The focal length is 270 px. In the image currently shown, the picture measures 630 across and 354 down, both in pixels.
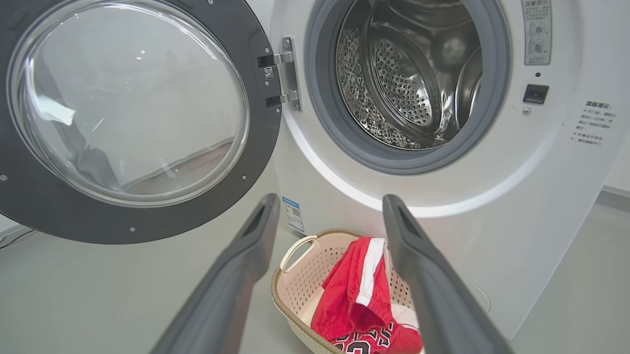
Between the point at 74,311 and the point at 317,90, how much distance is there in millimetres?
826

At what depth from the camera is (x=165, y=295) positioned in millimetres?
666

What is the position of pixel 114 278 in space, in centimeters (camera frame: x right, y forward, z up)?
(-58.6, 73.8, -29.6)

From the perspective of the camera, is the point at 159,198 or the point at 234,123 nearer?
the point at 159,198

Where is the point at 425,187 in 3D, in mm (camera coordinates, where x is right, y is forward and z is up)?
(195, 456, -19)

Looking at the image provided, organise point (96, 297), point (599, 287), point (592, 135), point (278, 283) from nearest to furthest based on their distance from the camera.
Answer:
point (592, 135) < point (278, 283) < point (599, 287) < point (96, 297)

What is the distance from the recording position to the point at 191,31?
1.242ft

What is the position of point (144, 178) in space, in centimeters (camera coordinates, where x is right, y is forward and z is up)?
(-24.3, 37.7, -0.2)

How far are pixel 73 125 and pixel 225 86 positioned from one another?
0.659 ft

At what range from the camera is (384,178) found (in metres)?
0.498

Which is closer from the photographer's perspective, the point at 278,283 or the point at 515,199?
the point at 515,199

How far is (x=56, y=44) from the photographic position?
30.8 cm

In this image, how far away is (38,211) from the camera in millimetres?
335

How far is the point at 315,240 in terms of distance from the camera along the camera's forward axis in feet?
1.912

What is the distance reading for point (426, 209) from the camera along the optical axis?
46.4 centimetres

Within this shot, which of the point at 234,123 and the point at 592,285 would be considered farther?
the point at 592,285

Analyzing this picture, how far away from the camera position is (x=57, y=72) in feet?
1.027

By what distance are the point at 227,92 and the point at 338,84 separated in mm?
254

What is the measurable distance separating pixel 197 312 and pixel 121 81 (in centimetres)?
39.9

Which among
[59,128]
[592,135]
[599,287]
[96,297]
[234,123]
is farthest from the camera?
[96,297]

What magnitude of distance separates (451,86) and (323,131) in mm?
391

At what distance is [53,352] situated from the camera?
0.545 m

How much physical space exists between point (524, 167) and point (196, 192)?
18.49 inches
